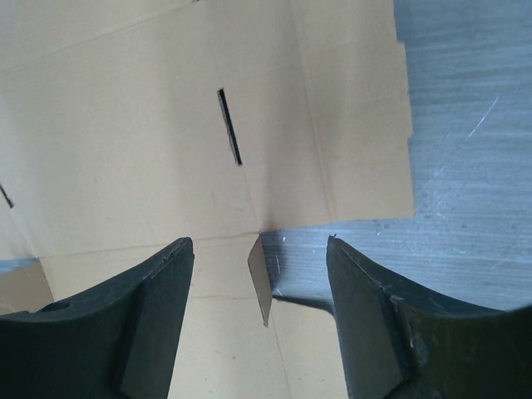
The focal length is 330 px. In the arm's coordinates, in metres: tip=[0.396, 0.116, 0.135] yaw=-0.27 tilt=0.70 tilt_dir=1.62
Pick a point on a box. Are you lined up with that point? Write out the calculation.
Box: at (219, 122)
Where the gripper would land if lowered straight down: (297, 193)
Offset right in the picture: about -0.065 m
Offset up in the picture: about 0.057 m
Picture right, in the arm's axes = (cos(yaw), sin(yaw)) = (cos(-0.27), sin(-0.27)) = (0.964, -0.267)
Picture up, in the arm's axes = (-sin(yaw), cos(yaw)) = (0.267, 0.964)
Move = offset right * picture right + offset up * picture up = -0.065 * (0.964, -0.267) + 0.057 * (0.267, 0.964) = (-0.047, 0.072) m
Target = tip + move = (0.396, 0.116) + (-0.047, 0.072) = (0.349, 0.188) m
Length of the move = sqrt((-0.047)^2 + 0.072^2) = 0.086 m
Lined up (within 0.02 m)? 0.086 >= 0.02, so no
